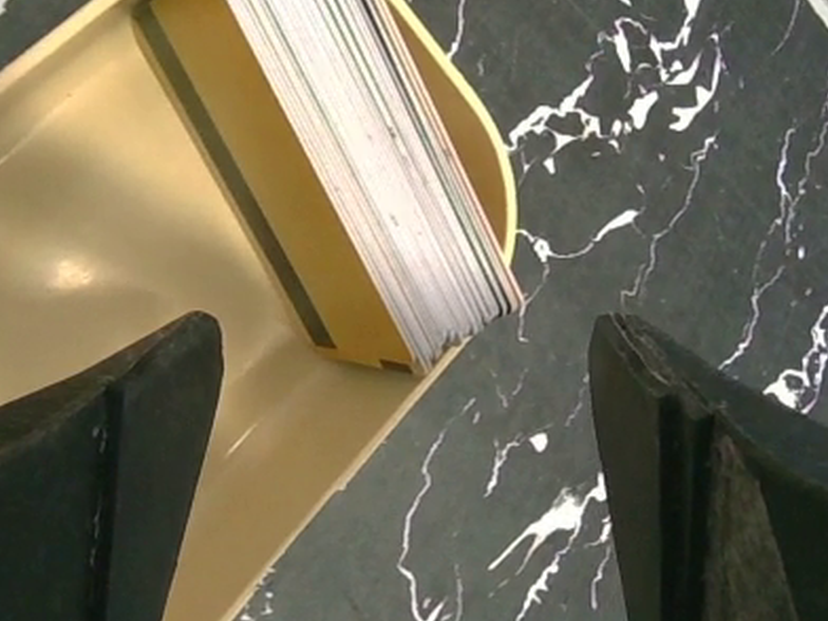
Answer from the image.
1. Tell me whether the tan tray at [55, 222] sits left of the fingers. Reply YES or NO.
YES
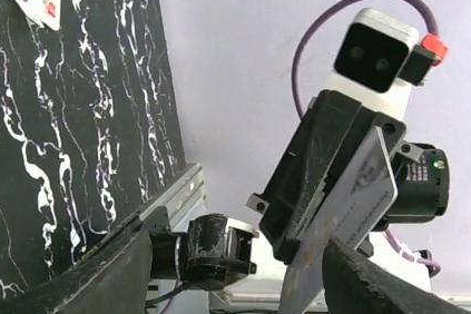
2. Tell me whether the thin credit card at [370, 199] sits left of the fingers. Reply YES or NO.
NO
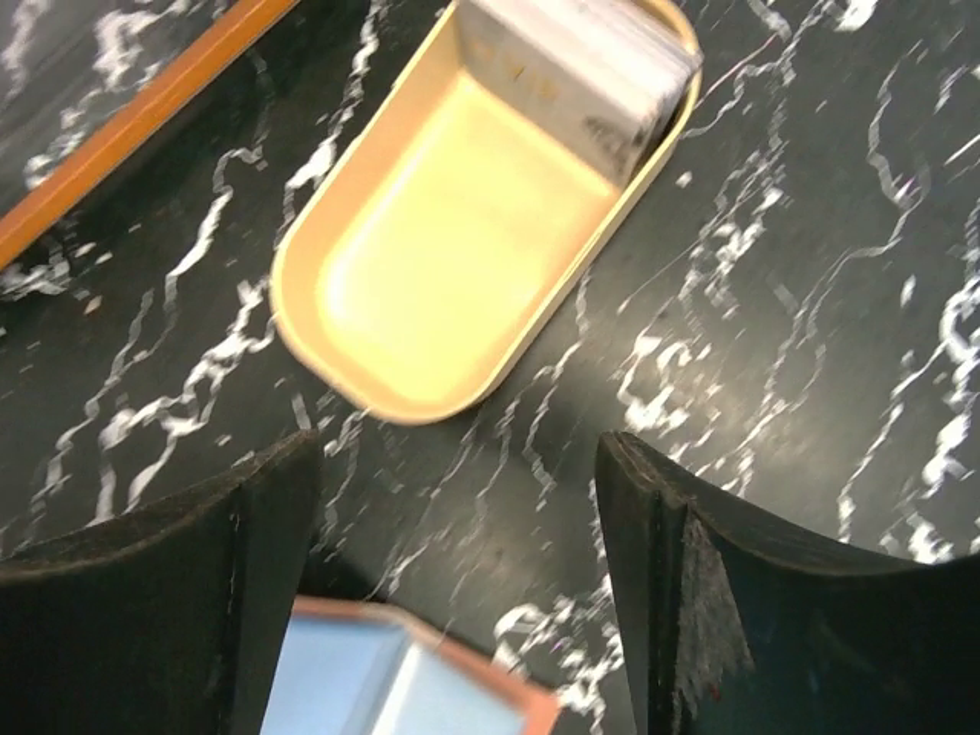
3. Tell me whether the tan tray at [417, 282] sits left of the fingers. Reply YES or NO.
YES
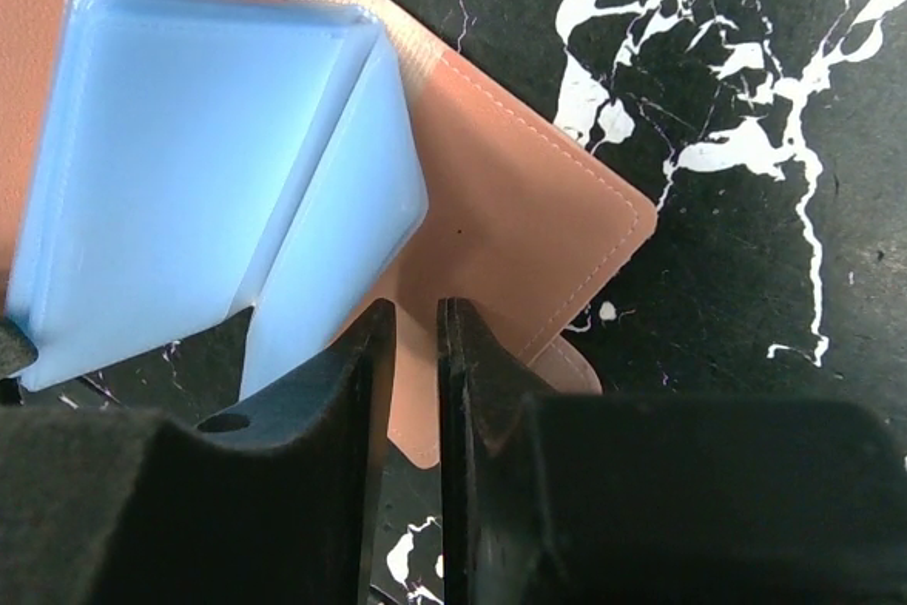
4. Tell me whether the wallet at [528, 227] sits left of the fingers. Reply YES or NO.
NO
